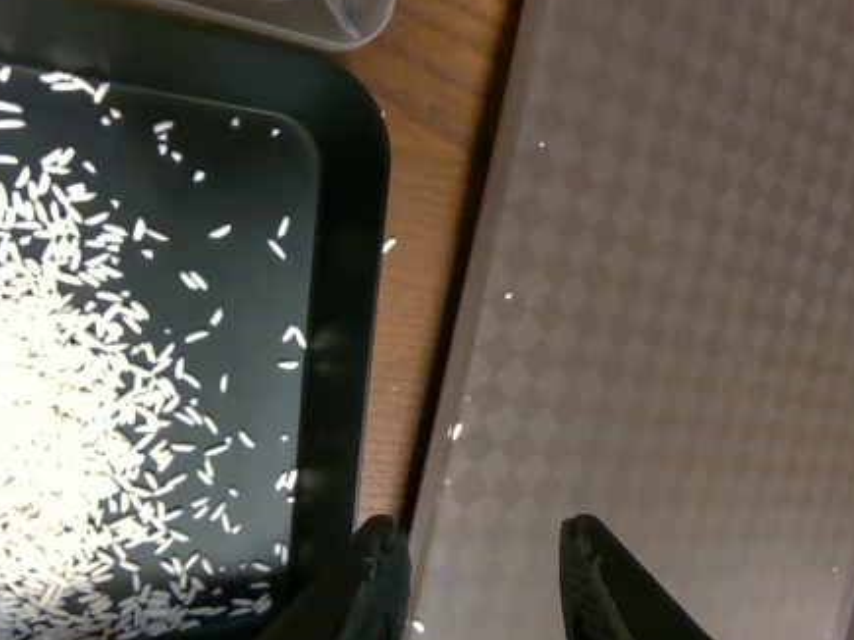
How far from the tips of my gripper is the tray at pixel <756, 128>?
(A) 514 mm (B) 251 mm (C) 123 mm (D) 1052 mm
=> B
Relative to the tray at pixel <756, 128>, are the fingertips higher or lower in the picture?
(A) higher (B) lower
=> B
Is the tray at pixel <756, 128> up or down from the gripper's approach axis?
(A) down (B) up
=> B
